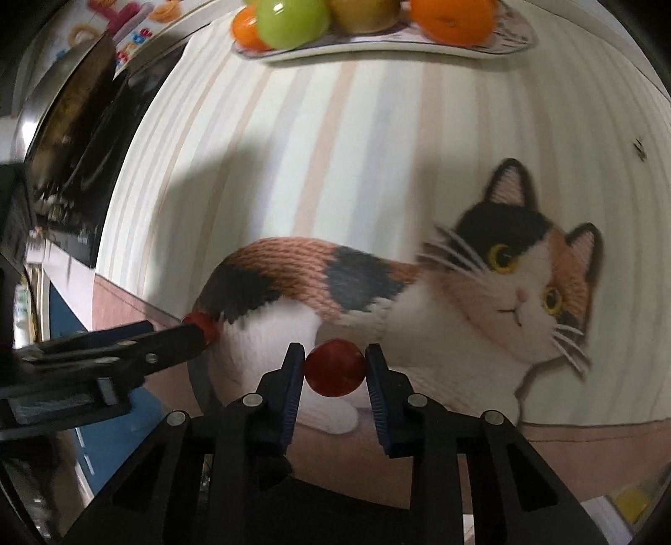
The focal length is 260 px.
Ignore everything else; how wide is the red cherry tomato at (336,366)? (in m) The width of the red cherry tomato at (336,366) is 0.027 m.
